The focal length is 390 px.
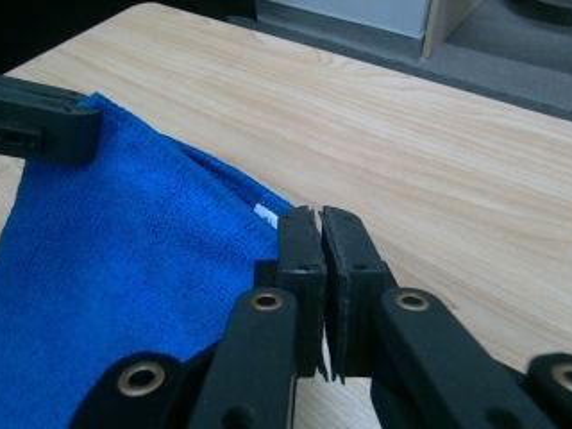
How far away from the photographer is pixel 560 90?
47.78 inches

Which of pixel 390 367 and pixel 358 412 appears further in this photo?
pixel 358 412

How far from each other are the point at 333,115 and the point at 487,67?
4.177 ft

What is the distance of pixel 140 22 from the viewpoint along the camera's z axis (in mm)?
460

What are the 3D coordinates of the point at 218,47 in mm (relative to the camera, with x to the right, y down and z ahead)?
(-70, -175, 404)

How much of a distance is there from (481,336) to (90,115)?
206mm

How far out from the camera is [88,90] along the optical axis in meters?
0.38

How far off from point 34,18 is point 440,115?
1248 millimetres

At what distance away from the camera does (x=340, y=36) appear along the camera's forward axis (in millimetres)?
1561

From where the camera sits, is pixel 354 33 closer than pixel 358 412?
No

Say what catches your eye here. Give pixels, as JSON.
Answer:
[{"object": "small white tag", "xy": [267, 213]}]

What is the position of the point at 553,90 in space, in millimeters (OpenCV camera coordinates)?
(838, -389, 1217)

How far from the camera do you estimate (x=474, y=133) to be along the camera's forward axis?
290mm

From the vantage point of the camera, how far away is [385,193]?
26.1 centimetres

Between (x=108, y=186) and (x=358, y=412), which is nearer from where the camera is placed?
(x=108, y=186)

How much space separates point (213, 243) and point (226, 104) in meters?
0.25

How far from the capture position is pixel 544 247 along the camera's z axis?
8.88 inches

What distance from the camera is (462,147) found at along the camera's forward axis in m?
0.28
